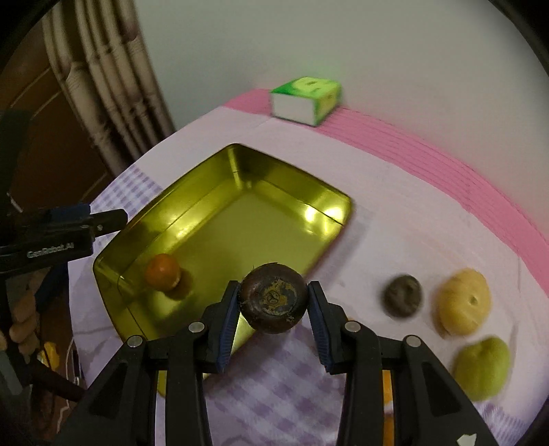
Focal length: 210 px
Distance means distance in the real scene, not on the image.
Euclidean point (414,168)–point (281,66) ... 39.1 centimeters
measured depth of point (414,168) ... 27.7 centimeters
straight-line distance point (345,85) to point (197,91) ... 58.2 centimeters
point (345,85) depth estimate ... 35.4 centimeters
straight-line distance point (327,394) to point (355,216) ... 19.3 centimeters
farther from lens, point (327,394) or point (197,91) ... point (197,91)
